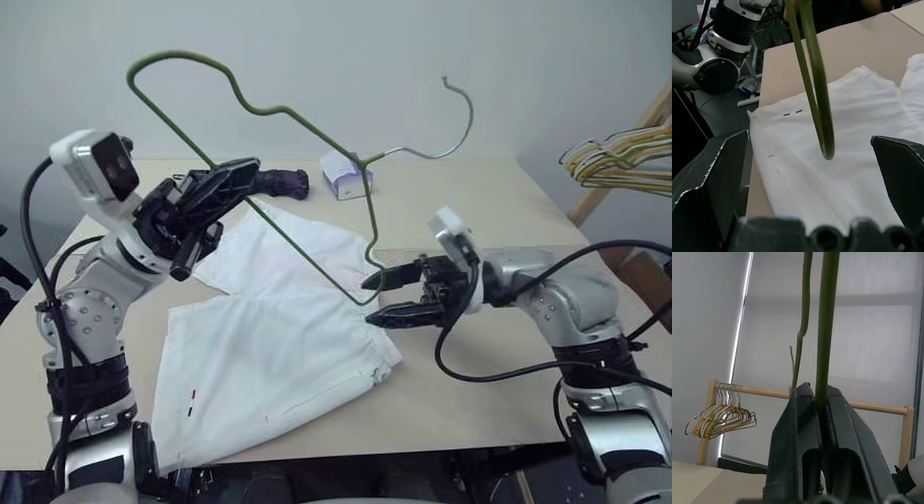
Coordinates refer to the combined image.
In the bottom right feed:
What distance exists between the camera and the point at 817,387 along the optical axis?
7.5 cm

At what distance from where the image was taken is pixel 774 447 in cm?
6.3

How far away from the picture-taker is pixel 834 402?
7.3 cm

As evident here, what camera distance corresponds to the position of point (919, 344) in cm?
110.7

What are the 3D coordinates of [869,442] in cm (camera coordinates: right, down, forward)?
(2.2, 2.0, 6.3)

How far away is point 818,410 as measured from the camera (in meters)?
0.07

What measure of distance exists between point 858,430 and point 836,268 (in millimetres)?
48

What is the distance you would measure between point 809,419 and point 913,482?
1.200 feet

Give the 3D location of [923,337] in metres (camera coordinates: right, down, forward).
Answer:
(0.658, -0.212, 1.096)

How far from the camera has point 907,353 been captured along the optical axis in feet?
3.69

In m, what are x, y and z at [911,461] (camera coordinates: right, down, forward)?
(0.198, 0.146, 0.362)

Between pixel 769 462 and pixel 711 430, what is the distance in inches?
27.80

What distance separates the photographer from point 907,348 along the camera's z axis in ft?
3.69

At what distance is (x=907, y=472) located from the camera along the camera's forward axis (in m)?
0.35

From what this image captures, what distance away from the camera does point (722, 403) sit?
0.82 metres
